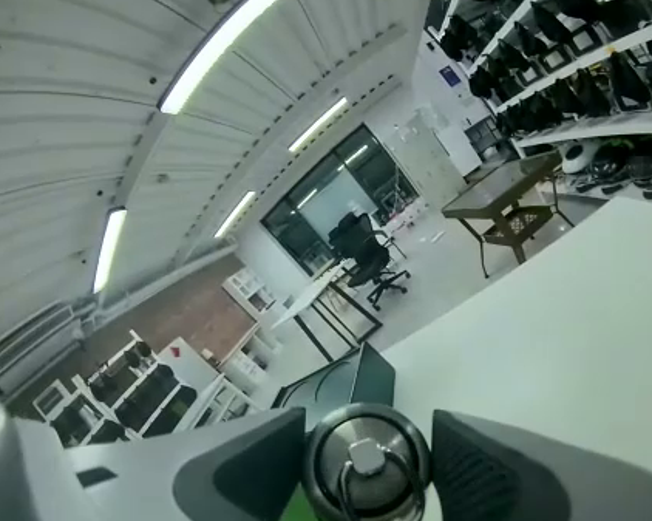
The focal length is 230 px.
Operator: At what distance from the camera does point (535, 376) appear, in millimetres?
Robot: 167 millimetres.
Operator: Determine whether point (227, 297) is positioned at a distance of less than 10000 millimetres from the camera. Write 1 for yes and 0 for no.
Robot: 1
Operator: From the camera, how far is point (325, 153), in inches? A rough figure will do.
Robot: 199 inches.
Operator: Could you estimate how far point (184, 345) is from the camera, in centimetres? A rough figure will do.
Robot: 327 centimetres.
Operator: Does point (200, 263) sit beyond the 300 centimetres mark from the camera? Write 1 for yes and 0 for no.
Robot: 1
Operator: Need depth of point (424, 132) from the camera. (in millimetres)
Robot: 4365 millimetres.
